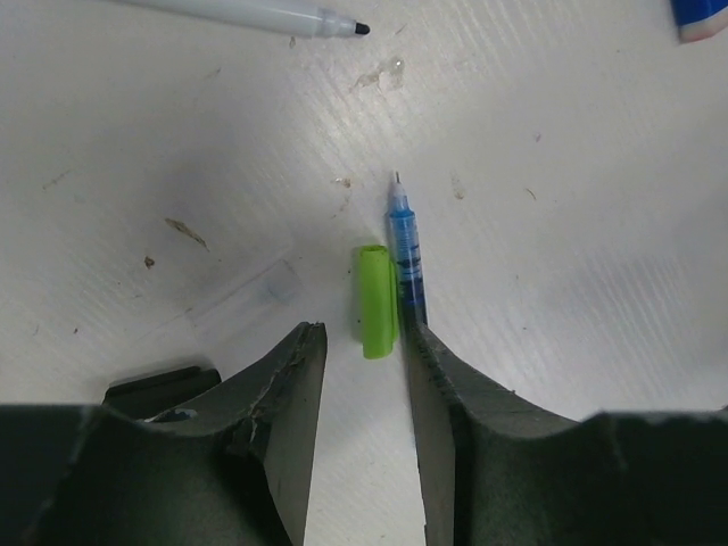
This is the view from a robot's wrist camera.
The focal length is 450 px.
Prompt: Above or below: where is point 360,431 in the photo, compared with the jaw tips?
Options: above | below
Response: below

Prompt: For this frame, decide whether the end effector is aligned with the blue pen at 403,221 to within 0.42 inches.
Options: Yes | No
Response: No

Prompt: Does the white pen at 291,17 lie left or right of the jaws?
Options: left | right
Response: left

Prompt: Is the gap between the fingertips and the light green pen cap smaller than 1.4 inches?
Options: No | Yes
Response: Yes

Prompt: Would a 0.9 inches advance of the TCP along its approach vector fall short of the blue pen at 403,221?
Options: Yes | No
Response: Yes

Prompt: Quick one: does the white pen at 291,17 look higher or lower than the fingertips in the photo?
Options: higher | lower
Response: higher

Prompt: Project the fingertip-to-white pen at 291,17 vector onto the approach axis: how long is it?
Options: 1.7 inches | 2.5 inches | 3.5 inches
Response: 2.5 inches

